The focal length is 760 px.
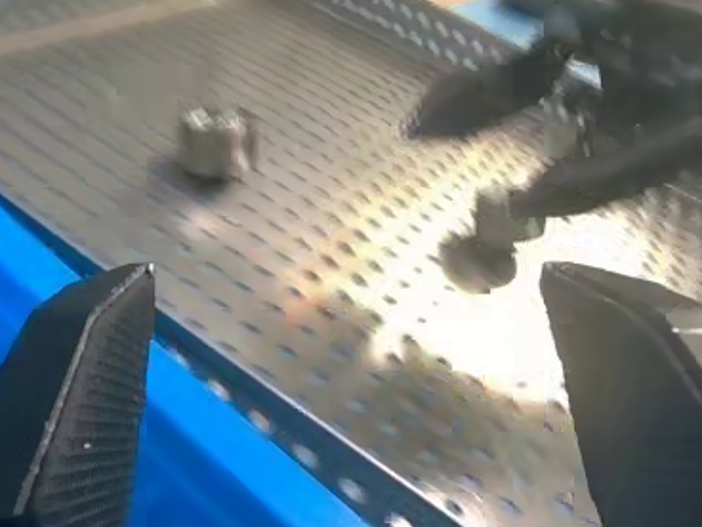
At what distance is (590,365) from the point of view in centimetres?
9.6

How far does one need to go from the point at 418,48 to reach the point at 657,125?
0.975ft

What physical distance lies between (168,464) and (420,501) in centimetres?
6.7

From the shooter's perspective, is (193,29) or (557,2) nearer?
(557,2)

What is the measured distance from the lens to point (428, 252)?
344 millimetres

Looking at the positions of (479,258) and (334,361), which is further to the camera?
(479,258)

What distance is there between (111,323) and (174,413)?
0.07 m

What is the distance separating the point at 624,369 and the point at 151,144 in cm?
27.8

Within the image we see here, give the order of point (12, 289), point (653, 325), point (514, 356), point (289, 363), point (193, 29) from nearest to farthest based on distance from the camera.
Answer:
point (653, 325) < point (12, 289) < point (289, 363) < point (514, 356) < point (193, 29)

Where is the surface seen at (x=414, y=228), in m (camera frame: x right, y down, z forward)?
(0.029, -0.017, 0.356)

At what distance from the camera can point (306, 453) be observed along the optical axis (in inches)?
7.84

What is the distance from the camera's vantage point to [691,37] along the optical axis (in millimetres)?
261

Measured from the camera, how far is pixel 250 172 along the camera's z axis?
0.34m

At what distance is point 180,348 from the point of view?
210 mm

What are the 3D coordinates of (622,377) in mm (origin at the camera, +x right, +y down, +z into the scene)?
(30, 13, 88)

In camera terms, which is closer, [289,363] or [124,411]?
[124,411]

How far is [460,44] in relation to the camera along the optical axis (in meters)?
0.53

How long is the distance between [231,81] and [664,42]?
0.23 metres

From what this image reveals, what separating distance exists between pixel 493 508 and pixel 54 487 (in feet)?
0.65

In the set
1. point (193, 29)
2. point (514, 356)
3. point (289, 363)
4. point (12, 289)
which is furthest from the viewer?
point (193, 29)

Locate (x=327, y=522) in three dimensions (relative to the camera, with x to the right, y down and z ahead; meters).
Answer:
(-0.005, 0.049, 0.145)

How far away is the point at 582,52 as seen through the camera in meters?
0.29

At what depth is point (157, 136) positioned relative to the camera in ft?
1.10
